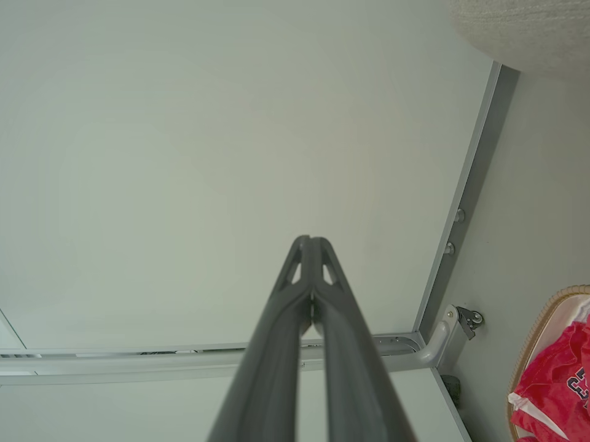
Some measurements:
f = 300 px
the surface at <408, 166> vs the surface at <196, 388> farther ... surface at <196, 388>
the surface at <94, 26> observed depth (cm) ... 49
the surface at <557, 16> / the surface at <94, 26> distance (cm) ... 62
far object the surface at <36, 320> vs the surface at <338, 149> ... surface at <36, 320>
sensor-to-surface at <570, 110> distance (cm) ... 48
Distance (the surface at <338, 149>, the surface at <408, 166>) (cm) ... 16
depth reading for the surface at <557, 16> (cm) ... 17
